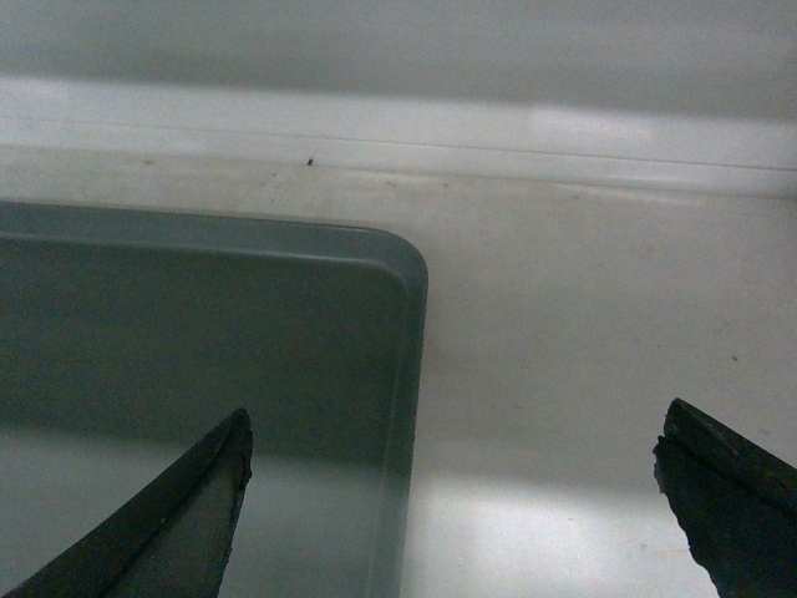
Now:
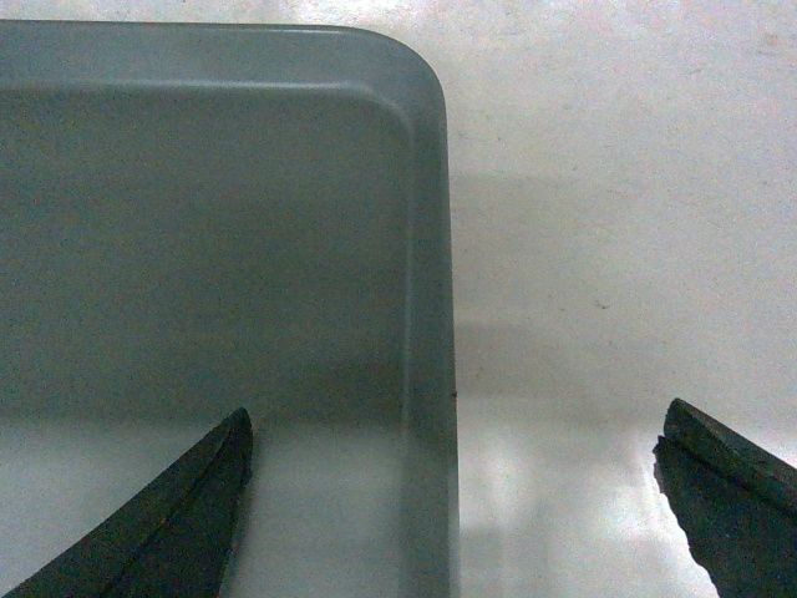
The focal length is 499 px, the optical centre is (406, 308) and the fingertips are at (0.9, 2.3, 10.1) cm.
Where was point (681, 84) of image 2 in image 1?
[588, 273]
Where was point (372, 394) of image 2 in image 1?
[360, 447]
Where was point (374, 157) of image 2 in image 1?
[382, 302]
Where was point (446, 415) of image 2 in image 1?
[406, 448]
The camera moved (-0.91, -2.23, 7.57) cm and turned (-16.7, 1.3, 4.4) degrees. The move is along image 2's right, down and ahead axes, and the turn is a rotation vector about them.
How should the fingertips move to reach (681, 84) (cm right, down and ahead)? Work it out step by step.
In image 1: (588, 273)
Lens distortion: small
Without the rotation = (588, 273) rotated by (16.7, -1.3, -4.4) degrees = (578, 106)
Disparity in x = 578 - 681 = -103 px
Pixels from centre = 578 - 406 = 172 px
Depth = (focal length * move right - pixels from centre * move ahead) / disparity = (499 * (-0.91) - 172 * 7.57) / (-103) = (-454.09 - 1302.04) / (-103) = -1756.13 / (-103) = 17.0 cm
Right of the camera = (x - centre x) * depth / focal length = (681 - 406) * 17.0 / 499 = 9.4 cm
Down from the camera = (y - centre y) * depth / focal length = (84 - 308) * 17.0 / 499 = -7.6 cm
Offset = (right, down, depth) - fingertips = (9.4, -7.6, 17.0) - (0.9, 2.3, 10.1) = (8.5, -9.9, 6.9) cm
Would the fingertips close on that exact spot? no
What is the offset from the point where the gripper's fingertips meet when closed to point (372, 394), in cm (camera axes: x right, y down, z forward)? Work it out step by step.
In image 1: (360, 447)
Lens distortion: small
Without the rotation = (360, 447) rotated by (16.7, -1.3, -4.4) degrees = (355, 302)
Disparity in y = 302 - 394 = -92 px
Pixels from centre = 302 - 308 = -6 px
Depth = (focal length * move down - pixels from centre * move ahead) / disparity = (499 * (-2.23) - (-6) * 7.57) / (-92) = (-1112.77 - (-45.42)) / (-92) = -1067.35 / (-92) = 11.6 cm
Right of the camera = (x - centre x) * depth / focal length = (372 - 406) * 11.6 / 499 = -0.8 cm
Down from the camera = (y - centre y) * depth / focal length = (394 - 308) * 11.6 / 499 = 2.0 cm
Offset = (right, down, depth) - fingertips = (-0.8, 2.0, 11.6) - (0.9, 2.3, 10.1) = (-1.7, -0.3, 1.5) cm
Would the fingertips close on that exact spot? maybe
